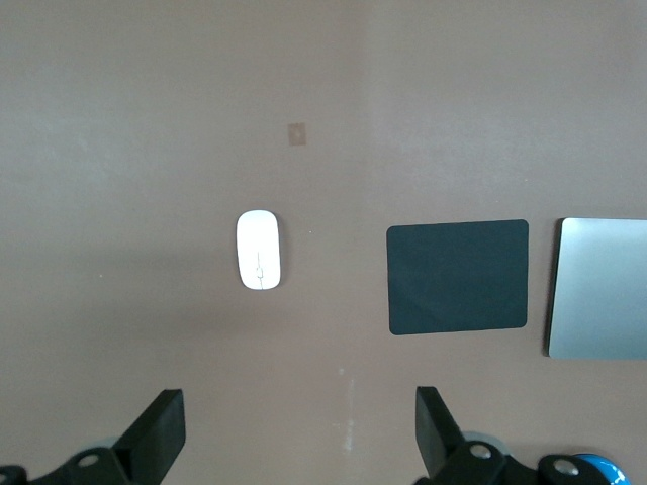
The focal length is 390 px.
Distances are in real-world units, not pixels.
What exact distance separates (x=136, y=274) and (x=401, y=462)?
0.499m

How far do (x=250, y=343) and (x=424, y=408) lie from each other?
1.570ft

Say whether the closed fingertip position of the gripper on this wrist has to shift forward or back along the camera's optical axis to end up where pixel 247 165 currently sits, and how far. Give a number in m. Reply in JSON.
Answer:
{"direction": "forward", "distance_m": 0.377}

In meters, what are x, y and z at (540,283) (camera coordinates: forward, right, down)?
(0.578, 0.317, 0.054)

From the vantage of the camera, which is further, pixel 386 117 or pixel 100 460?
pixel 386 117

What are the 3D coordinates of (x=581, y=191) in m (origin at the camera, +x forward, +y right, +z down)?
(0.557, 0.366, -0.080)

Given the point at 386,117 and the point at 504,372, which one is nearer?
the point at 386,117

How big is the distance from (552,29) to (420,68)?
185mm

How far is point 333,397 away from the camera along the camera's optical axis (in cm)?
59.8

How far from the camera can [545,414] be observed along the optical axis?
0.612 metres

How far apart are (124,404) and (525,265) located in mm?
636

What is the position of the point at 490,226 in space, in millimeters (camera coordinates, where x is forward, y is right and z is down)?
(562, 236, -29)

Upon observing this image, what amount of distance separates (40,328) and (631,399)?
90.8cm

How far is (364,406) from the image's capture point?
60.2cm

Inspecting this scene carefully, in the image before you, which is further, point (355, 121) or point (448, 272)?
point (448, 272)

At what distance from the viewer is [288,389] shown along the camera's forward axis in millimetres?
594

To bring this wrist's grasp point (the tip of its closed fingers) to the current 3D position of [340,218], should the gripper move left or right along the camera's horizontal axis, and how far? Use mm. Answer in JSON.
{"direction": "right", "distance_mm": 29}

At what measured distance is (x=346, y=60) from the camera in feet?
1.711

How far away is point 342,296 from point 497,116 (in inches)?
13.10

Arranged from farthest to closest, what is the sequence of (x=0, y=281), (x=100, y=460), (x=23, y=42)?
(x=0, y=281) > (x=23, y=42) > (x=100, y=460)

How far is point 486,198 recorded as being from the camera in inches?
21.89

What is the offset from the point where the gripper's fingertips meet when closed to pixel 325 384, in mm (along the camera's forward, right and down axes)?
(430, 8, 147)

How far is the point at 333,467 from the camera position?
617 mm

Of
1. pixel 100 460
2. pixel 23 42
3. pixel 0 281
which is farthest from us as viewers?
pixel 0 281

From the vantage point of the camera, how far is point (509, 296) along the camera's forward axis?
1.901ft

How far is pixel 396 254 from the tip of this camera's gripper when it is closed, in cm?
42.0

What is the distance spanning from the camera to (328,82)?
52.6cm
